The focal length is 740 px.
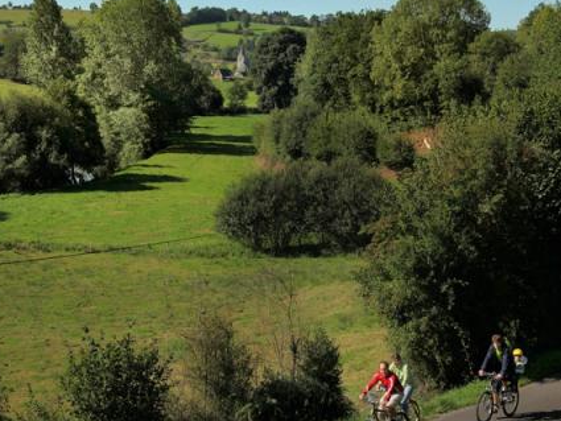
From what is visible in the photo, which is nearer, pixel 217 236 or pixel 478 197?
pixel 478 197

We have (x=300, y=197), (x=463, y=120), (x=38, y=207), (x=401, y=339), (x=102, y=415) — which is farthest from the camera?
(x=38, y=207)

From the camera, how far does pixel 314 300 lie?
122 feet

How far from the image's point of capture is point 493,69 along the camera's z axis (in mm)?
76266

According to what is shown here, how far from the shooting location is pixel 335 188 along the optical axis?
162ft

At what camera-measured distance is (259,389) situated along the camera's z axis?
739 inches

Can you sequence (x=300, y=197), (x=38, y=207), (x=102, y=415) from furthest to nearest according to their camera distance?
(x=38, y=207), (x=300, y=197), (x=102, y=415)

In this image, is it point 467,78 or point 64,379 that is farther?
point 467,78

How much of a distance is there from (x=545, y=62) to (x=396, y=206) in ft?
131

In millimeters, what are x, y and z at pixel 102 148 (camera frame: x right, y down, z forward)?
(-18321, -6365, 75890)

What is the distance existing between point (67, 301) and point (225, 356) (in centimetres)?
2031

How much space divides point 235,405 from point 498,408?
6438mm

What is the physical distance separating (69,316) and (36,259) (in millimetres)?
11535

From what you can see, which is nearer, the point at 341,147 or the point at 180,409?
the point at 180,409

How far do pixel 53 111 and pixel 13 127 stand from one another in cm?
417

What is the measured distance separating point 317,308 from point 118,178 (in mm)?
42722

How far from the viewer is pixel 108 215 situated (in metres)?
56.8

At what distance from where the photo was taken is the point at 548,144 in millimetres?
27431

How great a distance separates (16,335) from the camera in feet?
102

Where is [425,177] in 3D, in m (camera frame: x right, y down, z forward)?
(4.65, -1.05, 23.67)

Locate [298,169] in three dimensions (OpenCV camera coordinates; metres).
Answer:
(1.29, -2.84, 51.46)

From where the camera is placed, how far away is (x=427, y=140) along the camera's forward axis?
105ft

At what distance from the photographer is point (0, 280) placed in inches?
1563
